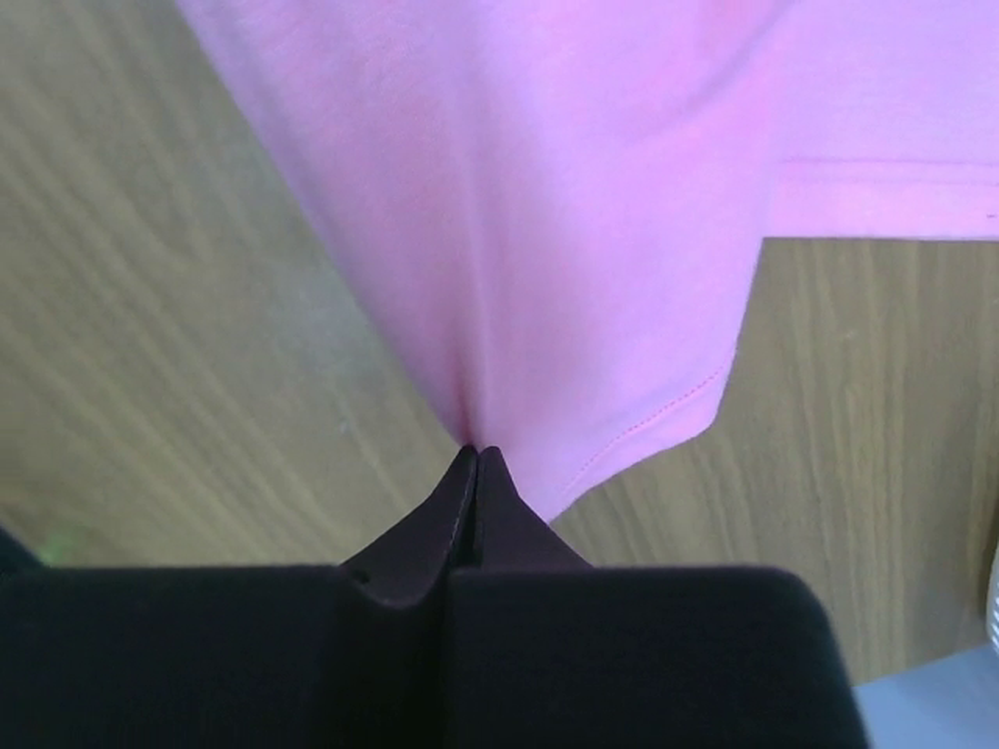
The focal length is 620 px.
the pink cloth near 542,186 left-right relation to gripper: right
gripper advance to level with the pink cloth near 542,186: 6.1 centimetres
